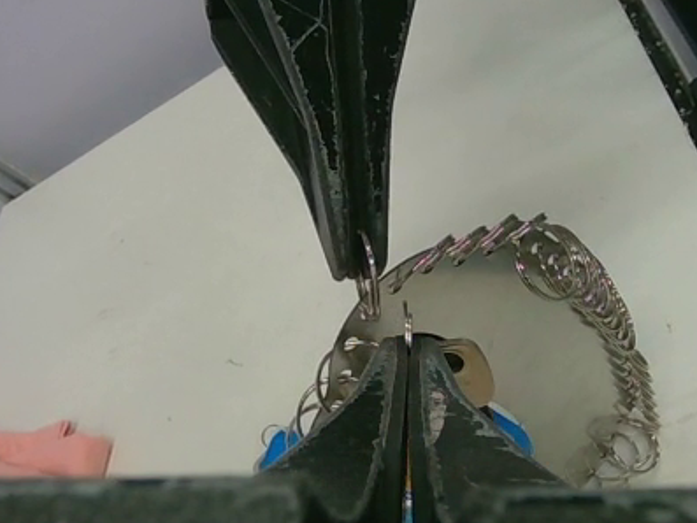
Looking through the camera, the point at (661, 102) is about 36.1 cm away.
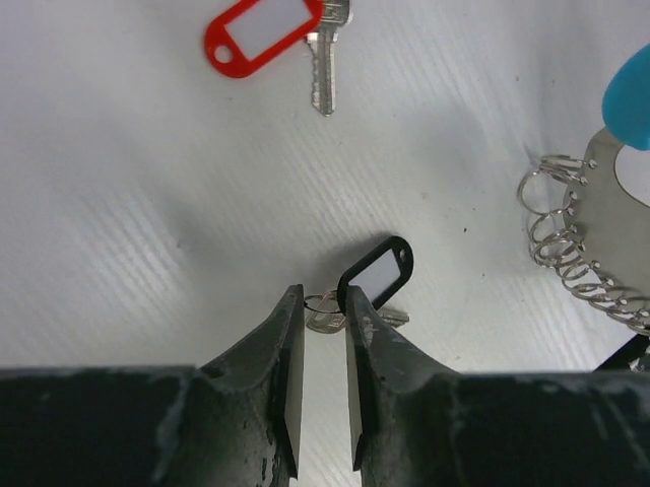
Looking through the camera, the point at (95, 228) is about 14.0 cm away.
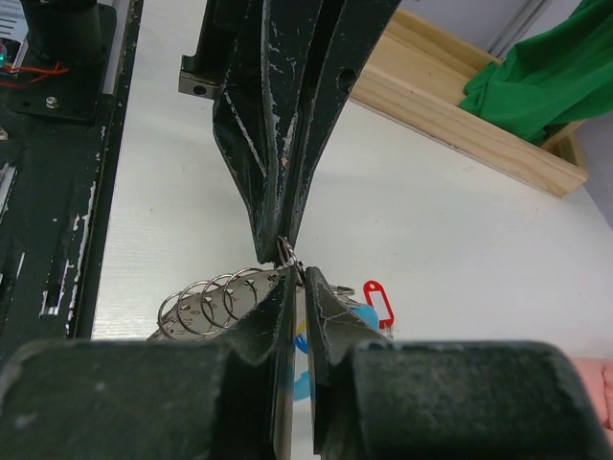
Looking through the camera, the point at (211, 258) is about 32.8 cm away.
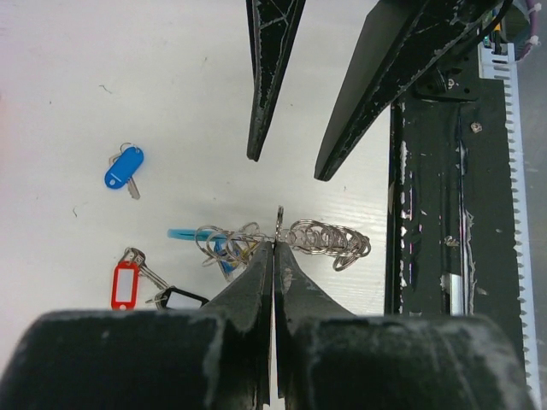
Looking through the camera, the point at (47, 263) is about 31.0 cm away.
